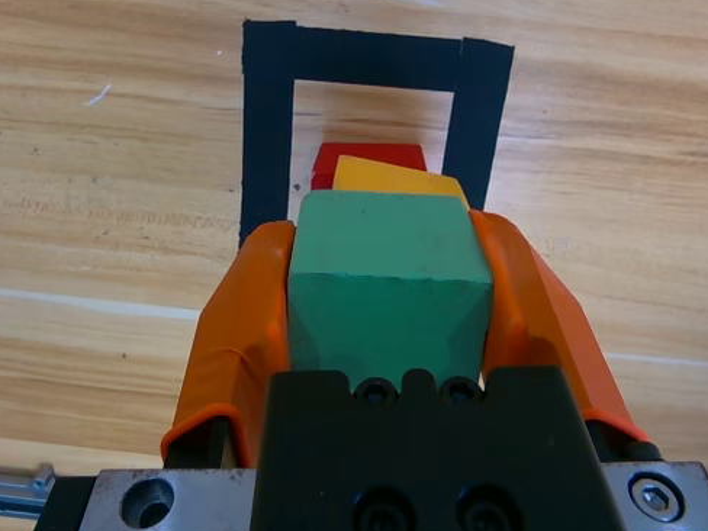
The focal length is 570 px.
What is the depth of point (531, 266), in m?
0.11
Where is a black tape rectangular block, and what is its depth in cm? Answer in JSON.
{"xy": [270, 129], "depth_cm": 23.1}
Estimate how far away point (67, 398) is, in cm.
28.6
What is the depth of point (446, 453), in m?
0.07
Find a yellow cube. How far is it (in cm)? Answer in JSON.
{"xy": [389, 177], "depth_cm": 16.8}
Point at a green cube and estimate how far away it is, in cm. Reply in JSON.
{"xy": [386, 267], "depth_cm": 11.3}
